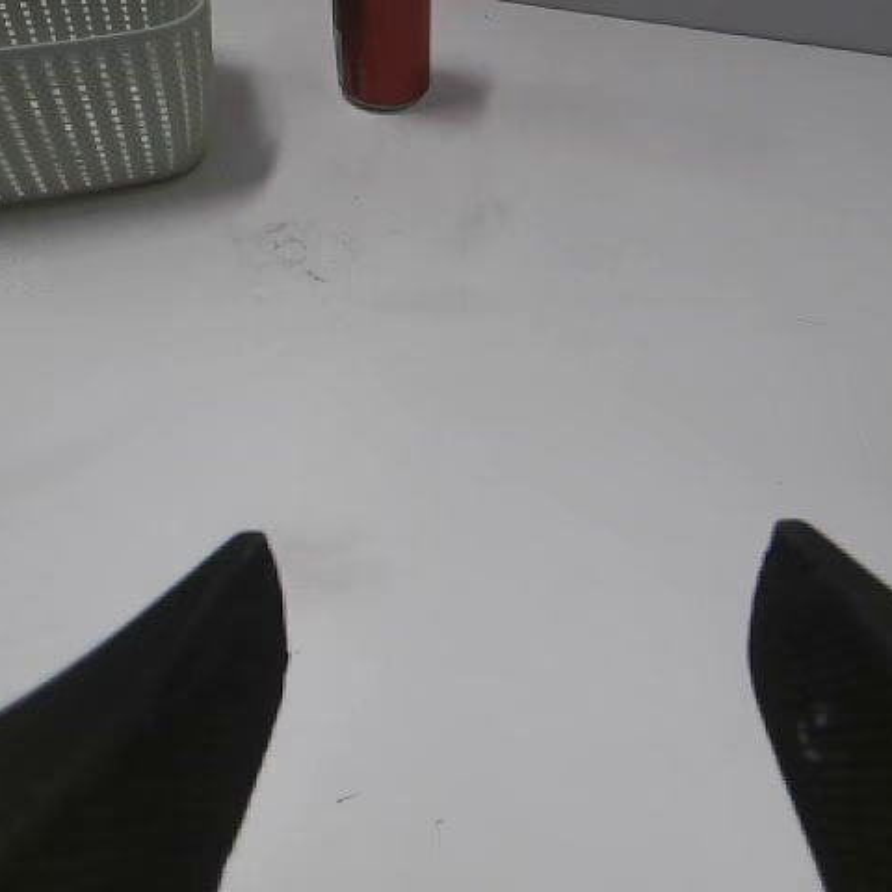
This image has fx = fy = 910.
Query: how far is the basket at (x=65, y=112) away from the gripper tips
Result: 406 millimeters
